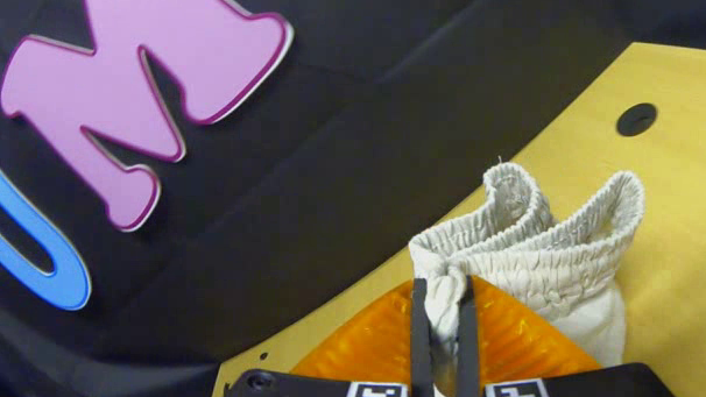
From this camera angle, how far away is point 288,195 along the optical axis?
0.44 m

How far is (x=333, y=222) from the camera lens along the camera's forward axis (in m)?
0.48

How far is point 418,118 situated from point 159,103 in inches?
11.51

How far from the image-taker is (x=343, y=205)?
46.1 centimetres

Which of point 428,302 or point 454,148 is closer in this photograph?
point 428,302

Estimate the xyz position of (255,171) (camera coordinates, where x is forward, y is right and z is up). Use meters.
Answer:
(0.414, -0.111, 0.030)

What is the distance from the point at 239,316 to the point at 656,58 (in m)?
0.76

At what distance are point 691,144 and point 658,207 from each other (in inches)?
3.30

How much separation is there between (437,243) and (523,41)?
1.155ft

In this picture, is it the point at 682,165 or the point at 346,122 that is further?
the point at 346,122

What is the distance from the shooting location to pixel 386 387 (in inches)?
2.98

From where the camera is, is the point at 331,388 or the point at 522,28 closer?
the point at 331,388

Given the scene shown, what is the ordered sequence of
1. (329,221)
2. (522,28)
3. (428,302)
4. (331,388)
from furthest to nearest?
(329,221) → (522,28) → (428,302) → (331,388)

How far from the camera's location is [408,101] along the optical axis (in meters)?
0.39

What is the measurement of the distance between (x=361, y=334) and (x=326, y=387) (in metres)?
0.03

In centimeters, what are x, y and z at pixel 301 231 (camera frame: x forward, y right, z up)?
(47.4, -6.7, -4.9)

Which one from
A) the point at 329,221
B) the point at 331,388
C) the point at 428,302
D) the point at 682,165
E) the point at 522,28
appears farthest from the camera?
the point at 329,221

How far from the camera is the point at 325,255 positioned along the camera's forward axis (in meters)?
0.51

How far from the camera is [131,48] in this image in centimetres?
31.3

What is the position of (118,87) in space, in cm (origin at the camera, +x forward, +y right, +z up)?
(33.4, -26.5, 11.4)

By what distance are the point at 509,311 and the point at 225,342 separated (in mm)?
642

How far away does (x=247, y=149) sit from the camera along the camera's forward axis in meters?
0.40

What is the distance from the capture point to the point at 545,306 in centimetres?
12.8
